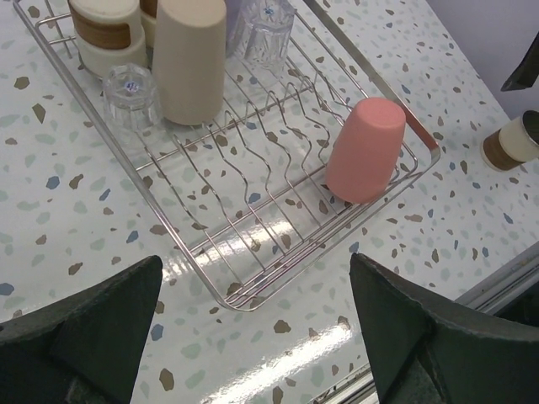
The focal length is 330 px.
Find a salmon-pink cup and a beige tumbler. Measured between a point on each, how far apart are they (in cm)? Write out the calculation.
Salmon-pink cup: pixel (364, 157), depth ≈ 34.4 cm
Beige tumbler: pixel (188, 66), depth ≈ 32.0 cm
Difference across the image ≈ 19.8 cm
Depth difference = 34.4 - 32.0 = 2.4 cm
Total distance = sqrt(difference across the image^2 + depth difference^2) = sqrt(19.8^2 + 2.4^2) = 19.9 cm
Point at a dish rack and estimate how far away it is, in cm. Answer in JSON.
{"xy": [232, 185], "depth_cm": 41.3}
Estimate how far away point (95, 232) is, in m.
0.347
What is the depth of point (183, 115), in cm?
37.8
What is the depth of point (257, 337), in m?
0.356
